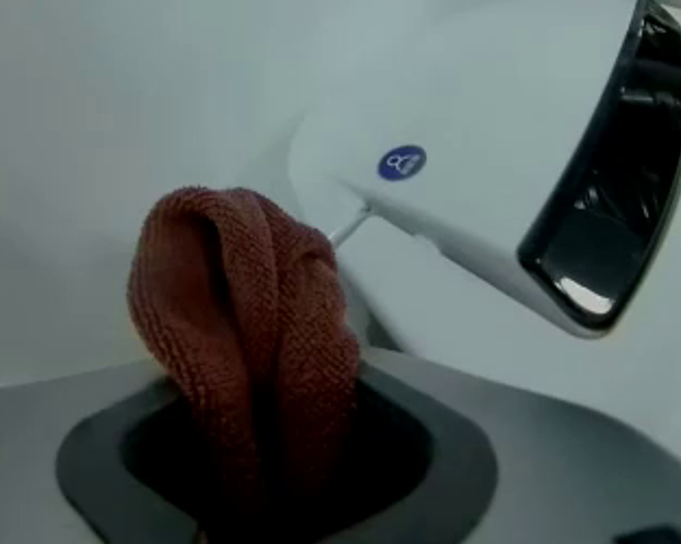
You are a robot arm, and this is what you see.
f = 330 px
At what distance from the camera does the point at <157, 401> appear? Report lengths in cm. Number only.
7.1

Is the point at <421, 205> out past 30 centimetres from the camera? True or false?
false

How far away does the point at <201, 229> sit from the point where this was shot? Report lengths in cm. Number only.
7.7

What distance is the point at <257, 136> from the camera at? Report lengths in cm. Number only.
24.0

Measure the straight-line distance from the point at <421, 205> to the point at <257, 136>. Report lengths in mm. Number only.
171

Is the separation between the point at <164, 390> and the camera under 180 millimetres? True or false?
true

